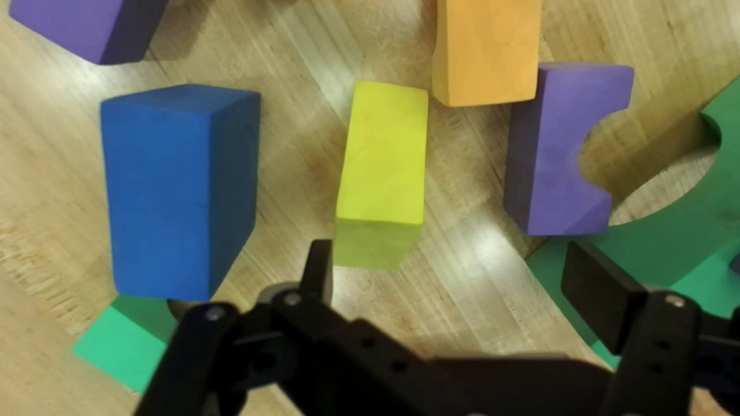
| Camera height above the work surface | 0.22 m |
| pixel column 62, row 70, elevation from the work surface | 0.00 m |
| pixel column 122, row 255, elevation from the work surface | 0.08 m |
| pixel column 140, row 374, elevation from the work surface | 0.04 m |
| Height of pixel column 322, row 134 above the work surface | 0.00 m |
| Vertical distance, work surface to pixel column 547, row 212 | 0.04 m |
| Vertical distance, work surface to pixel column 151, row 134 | 0.08 m |
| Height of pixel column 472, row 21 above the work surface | 0.04 m |
